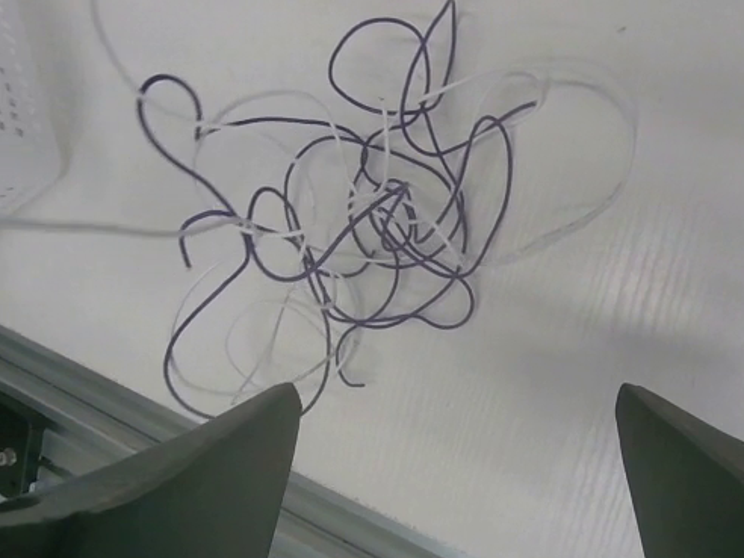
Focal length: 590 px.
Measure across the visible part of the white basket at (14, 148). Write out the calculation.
Actual size ≈ 14.0 cm
Opposite edges: (16, 5), (16, 207)
Apparent size = 207 − 5 = 202 px
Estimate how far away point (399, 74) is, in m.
0.30
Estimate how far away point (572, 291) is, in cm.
27.2
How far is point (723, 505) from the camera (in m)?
0.09
